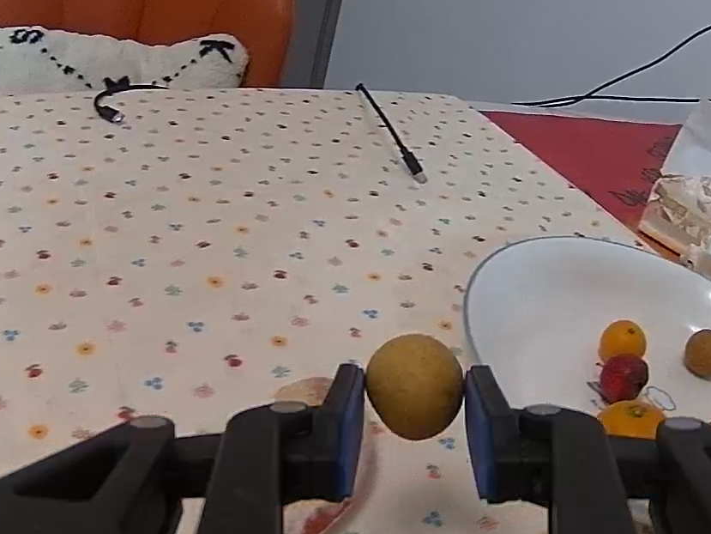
Q1. I need the white plate at (542,300) at the brown-yellow round fruit at (413,374). Do I move it left or right in the picture?
A1. left

Q2. Looking at the gripper camera image, is the brown-yellow round fruit at (413,374) wider than 0.04 m? Write 1 for yes and 0 for no.
A2. 0

Q3. Is the brown-yellow round fruit at (413,374) closer to the camera or farther from it than the white plate at (542,300)?
A3. closer

